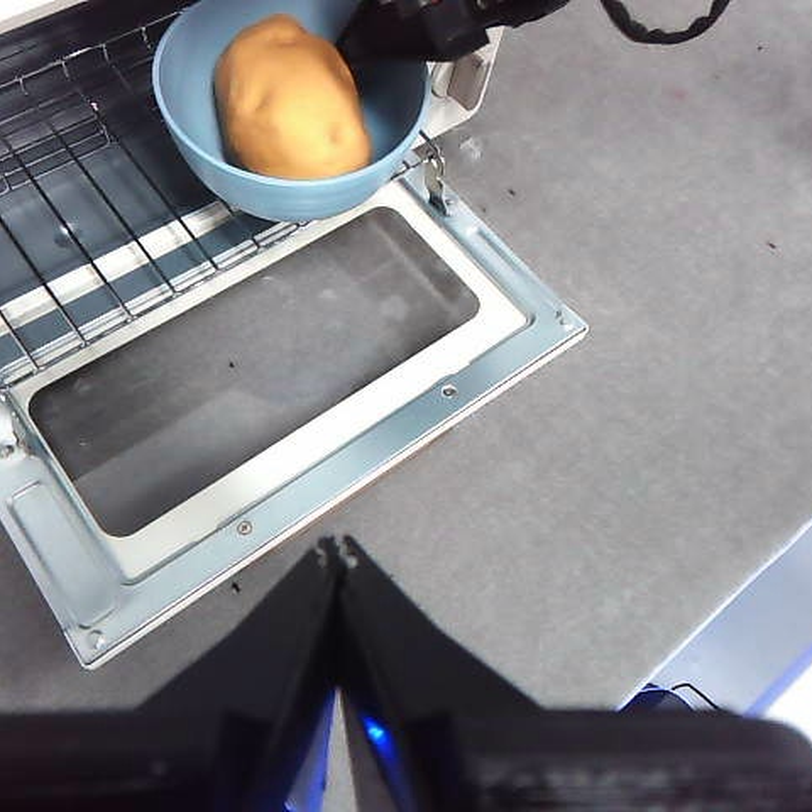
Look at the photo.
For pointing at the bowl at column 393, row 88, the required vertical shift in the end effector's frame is up.
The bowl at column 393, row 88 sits 0.304 m from the gripper's fingertips.
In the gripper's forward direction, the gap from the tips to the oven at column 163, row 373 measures 0.299 m.
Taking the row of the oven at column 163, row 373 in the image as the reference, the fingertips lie below it.
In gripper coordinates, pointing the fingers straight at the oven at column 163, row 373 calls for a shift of 0.097 m left and 0.060 m down.
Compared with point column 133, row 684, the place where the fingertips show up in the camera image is higher.
